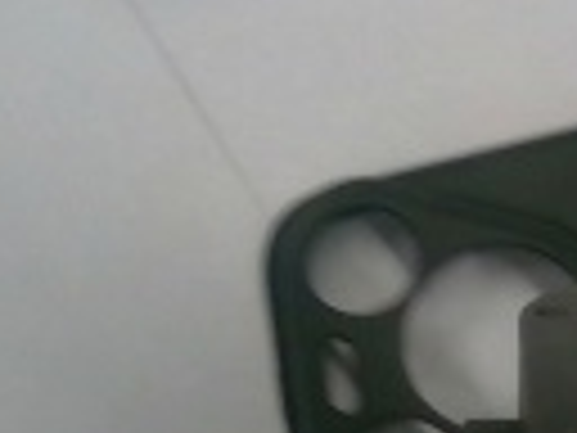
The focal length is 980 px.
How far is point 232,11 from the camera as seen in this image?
198 mm

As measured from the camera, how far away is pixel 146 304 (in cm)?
17.9

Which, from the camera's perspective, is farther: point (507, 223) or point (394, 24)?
point (394, 24)

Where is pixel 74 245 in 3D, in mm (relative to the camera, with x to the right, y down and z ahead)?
(-37, 6, 188)

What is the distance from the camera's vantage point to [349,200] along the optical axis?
16.4cm

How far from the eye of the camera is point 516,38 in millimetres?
176

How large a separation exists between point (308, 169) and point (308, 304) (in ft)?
0.10

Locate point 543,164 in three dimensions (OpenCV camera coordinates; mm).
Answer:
(43, -9, 162)

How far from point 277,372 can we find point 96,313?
0.116 ft

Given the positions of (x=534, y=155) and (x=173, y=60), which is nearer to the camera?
(x=534, y=155)

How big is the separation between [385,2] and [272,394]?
7.6cm

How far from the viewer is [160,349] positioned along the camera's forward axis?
0.574 ft

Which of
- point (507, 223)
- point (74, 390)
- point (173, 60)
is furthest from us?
point (173, 60)

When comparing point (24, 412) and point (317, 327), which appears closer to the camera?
point (317, 327)

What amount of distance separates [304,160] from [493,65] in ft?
0.12

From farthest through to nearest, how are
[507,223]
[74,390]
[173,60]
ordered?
[173,60] > [74,390] > [507,223]

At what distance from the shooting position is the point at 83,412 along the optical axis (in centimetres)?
17.5

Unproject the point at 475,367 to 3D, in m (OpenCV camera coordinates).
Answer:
(0.030, 0.024, 0.155)

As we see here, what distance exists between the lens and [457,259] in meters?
0.16

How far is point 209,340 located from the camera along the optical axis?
0.566ft

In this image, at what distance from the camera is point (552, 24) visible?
17.5 cm

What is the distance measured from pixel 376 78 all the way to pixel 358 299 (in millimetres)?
43

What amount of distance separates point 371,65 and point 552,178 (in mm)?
42
